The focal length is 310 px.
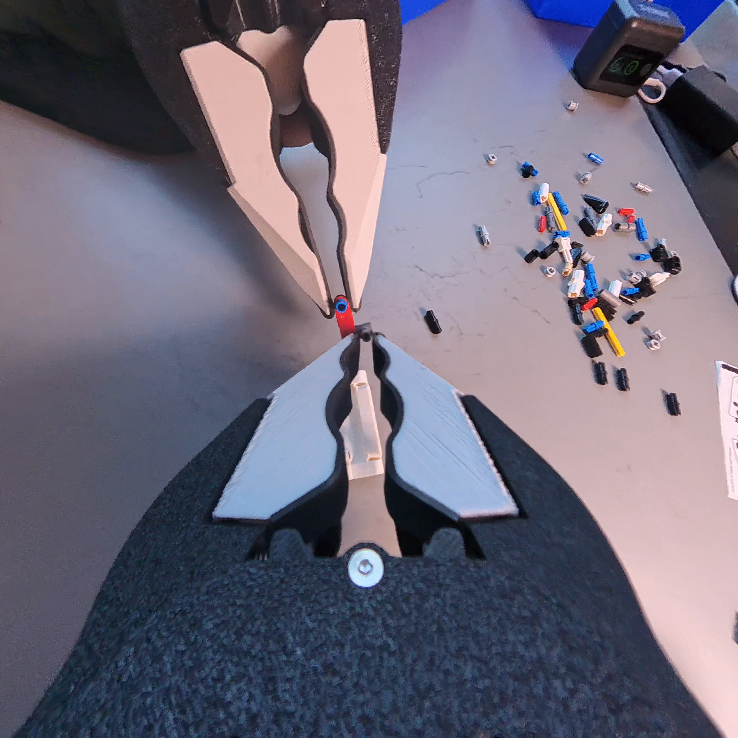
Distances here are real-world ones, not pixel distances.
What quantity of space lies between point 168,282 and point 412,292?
0.480 feet

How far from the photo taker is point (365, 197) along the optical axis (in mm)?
129

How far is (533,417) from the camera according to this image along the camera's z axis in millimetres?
195

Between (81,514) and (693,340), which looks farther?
(693,340)

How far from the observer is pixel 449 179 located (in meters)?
0.253

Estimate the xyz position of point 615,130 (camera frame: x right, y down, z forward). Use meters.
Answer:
(0.266, -0.258, 0.334)

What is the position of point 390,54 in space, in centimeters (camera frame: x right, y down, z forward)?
(0.8, -11.6, 11.4)

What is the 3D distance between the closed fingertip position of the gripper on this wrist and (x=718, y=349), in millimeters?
299

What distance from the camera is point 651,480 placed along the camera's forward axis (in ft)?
0.645

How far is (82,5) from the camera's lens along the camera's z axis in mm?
176

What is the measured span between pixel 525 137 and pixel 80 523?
42.7 centimetres

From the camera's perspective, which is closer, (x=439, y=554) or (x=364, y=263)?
(x=439, y=554)

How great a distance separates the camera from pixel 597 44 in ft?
1.071

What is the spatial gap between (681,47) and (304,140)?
2.178 ft

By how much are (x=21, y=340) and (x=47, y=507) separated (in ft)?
0.268

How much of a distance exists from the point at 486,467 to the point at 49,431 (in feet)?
0.608

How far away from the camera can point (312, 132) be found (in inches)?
5.24

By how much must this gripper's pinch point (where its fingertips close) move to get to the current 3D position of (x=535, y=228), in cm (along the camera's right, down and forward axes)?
(13.7, -10.1, 10.2)

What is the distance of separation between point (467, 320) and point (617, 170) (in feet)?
0.862

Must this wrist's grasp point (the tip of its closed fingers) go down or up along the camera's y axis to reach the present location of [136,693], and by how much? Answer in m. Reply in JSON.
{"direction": "down", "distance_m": 0.056}

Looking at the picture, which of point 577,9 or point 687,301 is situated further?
point 577,9

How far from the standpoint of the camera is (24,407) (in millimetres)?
141

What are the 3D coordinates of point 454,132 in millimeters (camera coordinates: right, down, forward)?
(76, -210, 275)

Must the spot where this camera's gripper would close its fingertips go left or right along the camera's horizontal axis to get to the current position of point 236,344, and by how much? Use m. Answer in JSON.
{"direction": "left", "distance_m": 0.073}

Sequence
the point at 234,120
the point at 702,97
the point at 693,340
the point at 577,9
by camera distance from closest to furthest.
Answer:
the point at 234,120 < the point at 693,340 < the point at 702,97 < the point at 577,9

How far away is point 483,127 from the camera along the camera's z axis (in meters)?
0.286

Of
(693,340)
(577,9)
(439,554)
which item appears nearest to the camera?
(439,554)
